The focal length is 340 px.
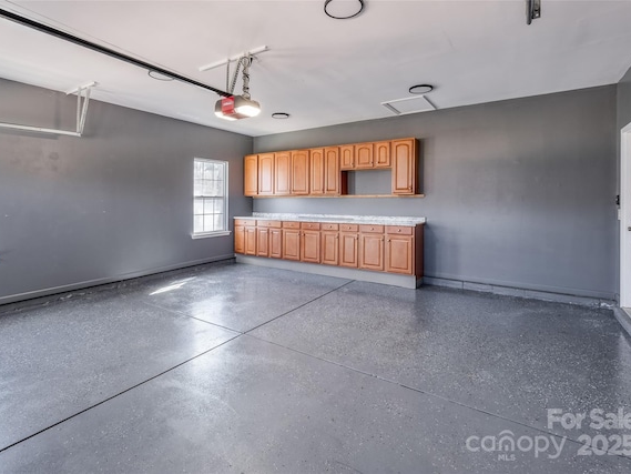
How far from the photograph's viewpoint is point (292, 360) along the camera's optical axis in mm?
2785

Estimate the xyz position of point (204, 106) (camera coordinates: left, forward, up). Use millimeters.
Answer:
(1641, 5015, 1932)

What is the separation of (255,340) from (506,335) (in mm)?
2404

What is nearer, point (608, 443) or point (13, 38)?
point (608, 443)

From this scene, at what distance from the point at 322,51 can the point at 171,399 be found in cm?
313

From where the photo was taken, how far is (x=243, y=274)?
19.6 feet

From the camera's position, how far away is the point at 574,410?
7.06 feet

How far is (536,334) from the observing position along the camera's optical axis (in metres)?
3.39

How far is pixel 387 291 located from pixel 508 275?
1.68 m

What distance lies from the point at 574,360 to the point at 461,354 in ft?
2.86

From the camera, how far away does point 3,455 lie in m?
1.71

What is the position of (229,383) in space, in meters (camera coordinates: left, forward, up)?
(0.62, 2.42, -1.04)

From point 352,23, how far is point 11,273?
465 cm

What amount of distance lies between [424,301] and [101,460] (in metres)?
3.79

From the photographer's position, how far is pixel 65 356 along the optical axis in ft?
9.21

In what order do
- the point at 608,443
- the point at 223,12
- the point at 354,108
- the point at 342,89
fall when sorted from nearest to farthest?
the point at 608,443
the point at 223,12
the point at 342,89
the point at 354,108

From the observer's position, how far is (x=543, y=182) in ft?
15.1

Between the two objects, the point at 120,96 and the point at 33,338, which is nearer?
the point at 33,338

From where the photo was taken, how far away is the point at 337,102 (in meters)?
4.91

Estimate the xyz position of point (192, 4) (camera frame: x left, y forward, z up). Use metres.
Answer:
(0.89, 2.45, 1.67)

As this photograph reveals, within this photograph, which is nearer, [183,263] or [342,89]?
[342,89]

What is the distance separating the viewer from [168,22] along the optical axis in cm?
268

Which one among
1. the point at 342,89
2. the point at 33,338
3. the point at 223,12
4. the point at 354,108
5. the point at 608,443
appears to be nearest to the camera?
the point at 608,443
